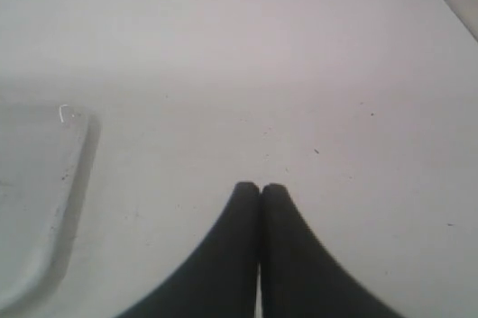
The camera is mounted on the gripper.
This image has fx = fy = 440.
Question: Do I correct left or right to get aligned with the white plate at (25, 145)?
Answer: left

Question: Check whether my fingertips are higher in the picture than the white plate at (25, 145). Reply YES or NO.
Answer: NO

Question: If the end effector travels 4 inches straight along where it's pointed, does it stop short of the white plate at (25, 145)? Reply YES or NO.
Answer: YES

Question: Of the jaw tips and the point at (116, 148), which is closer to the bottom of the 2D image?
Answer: the jaw tips

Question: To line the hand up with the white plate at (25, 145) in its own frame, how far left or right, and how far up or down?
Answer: 7.4 inches left / 3.6 inches down

